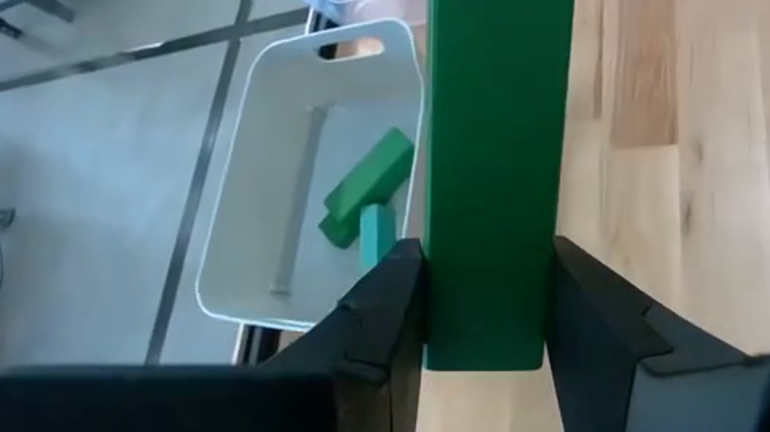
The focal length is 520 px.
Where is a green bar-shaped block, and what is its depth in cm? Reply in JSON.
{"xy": [380, 172], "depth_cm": 35.8}
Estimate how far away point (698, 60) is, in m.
0.312
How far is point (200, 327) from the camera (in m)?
1.722
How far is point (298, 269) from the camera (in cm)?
39.6
